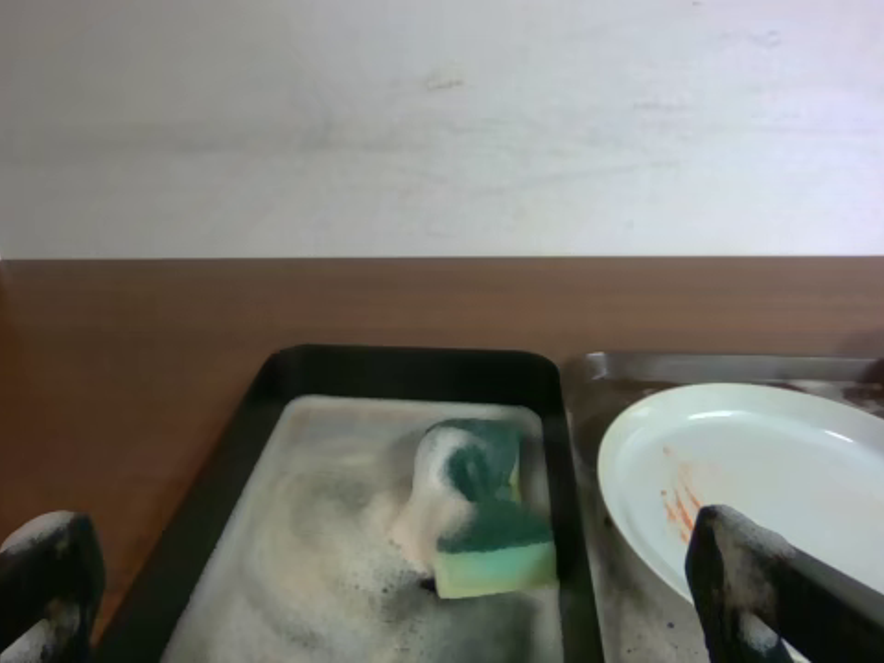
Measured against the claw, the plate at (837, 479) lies right.
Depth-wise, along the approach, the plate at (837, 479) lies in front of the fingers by 18 cm.
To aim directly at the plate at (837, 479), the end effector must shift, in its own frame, down.
